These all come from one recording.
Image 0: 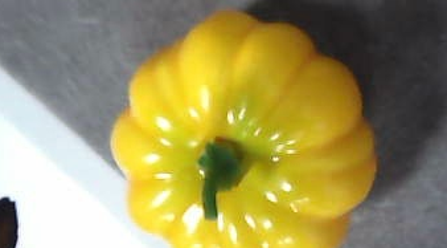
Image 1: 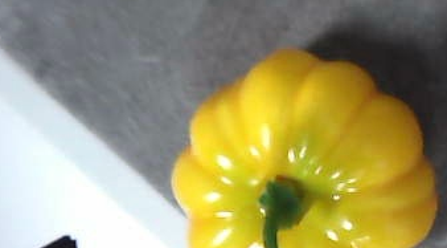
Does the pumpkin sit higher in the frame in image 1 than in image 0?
no
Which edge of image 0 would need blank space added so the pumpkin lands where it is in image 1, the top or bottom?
top
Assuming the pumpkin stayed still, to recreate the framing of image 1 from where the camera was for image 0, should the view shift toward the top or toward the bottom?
toward the top
